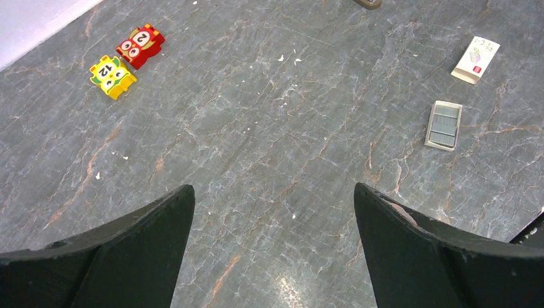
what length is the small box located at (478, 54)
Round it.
Approximately 6 cm
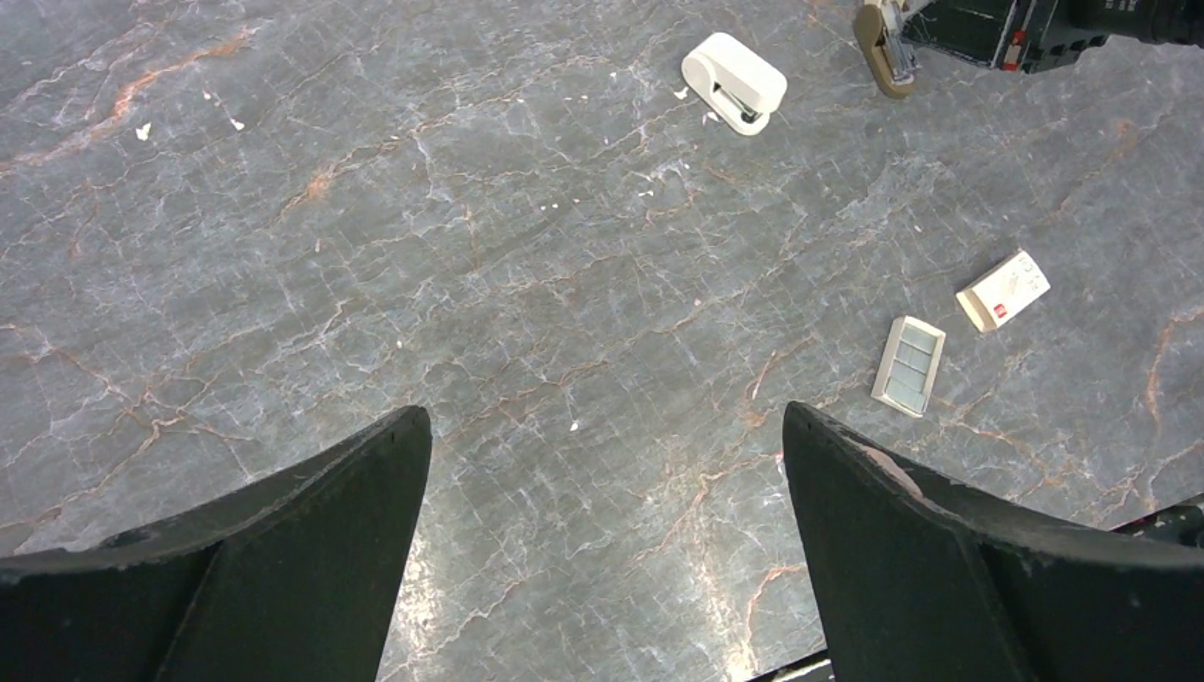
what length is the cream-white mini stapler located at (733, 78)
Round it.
Approximately 6 cm
